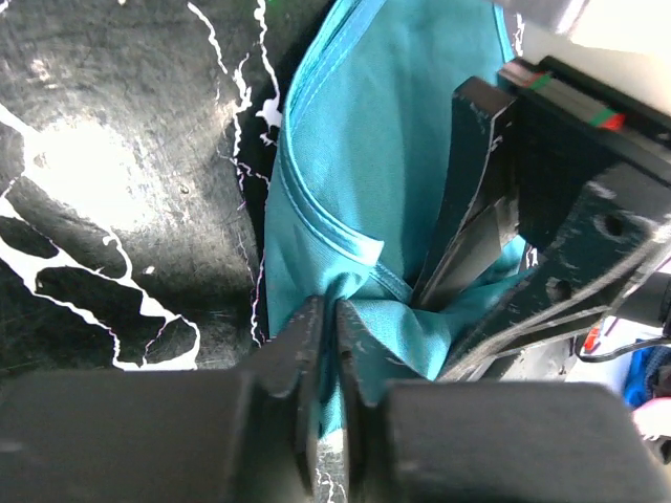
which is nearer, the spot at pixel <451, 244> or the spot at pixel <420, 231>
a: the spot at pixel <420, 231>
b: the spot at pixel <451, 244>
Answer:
b
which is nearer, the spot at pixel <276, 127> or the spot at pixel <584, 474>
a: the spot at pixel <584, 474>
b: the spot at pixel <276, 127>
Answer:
a
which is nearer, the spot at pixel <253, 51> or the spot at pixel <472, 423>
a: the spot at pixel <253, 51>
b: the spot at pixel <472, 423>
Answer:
b
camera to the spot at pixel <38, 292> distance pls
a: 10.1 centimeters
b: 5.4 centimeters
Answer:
a
